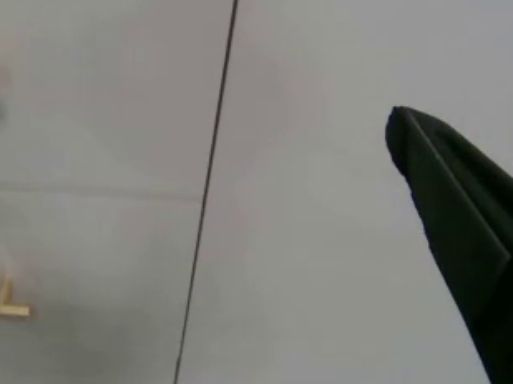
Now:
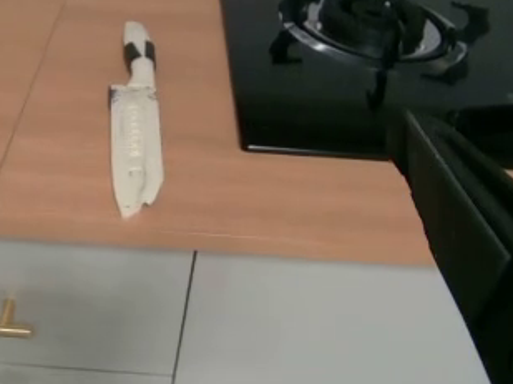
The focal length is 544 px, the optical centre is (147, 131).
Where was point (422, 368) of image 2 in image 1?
out of view
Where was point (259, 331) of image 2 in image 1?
[339, 80]
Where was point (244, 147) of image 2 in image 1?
out of view
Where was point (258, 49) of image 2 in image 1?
out of view
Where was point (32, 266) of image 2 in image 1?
out of view
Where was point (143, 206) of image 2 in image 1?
out of view
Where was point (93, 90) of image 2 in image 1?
out of view
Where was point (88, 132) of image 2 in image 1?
out of view
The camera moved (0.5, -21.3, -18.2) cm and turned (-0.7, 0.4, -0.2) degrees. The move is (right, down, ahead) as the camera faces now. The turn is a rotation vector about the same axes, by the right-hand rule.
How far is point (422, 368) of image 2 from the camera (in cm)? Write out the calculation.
Same point in image 1: out of view, so can't triangulate
Estimated depth ≈ 54.1 cm
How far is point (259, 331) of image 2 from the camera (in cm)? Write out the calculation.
Same point in image 1: (339, 80)
Lens distortion: small
Without the rotation = (339, 80) rotated by (0.7, -0.4, 0.2) degrees = (335, 74)
Shift in y = 74 − 331 = -257 px
Pixels from centre = 74 − 131 = -57 px
Depth = (focal length × move down − pixels from centre × move ahead) ÷ shift = (544 × (-21.3) − (-57) × (-18.2)) ÷ (-257) = (-11587.2 − 1037.4) ÷ (-257) = -12624.6 ÷ (-257) = 49.1 cm
